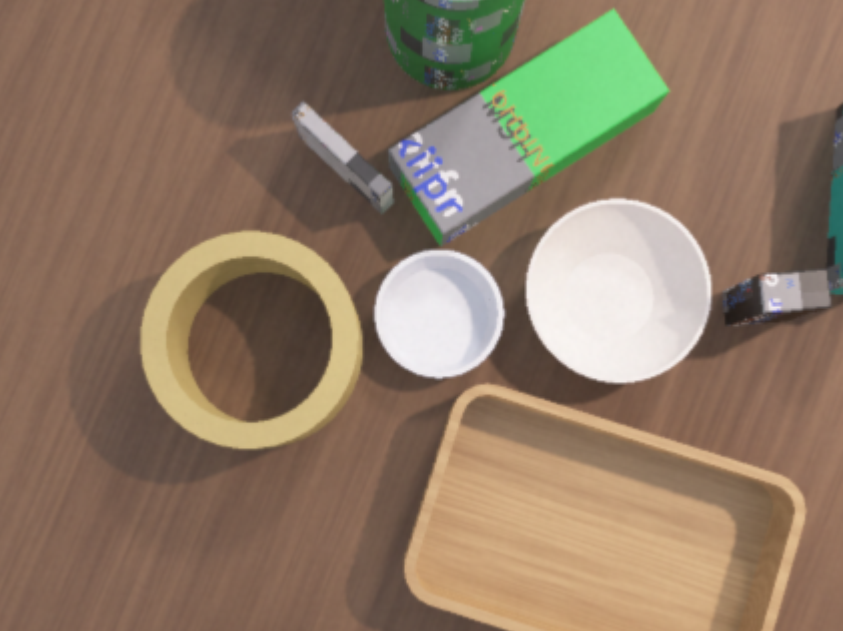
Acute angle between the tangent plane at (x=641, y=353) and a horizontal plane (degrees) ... 45°
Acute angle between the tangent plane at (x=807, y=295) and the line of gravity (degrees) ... 90°
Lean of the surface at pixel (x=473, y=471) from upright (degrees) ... 90°
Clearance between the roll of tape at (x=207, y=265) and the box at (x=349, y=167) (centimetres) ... 4 cm
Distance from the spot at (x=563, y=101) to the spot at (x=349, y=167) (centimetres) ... 11 cm
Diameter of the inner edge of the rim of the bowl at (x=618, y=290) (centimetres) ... 8 cm
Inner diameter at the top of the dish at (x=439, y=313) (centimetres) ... 6 cm
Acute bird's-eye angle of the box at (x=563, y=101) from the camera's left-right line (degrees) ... 33°
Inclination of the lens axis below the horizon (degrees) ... 84°
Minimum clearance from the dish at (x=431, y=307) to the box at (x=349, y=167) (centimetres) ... 3 cm
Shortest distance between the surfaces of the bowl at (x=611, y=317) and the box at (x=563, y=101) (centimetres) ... 2 cm
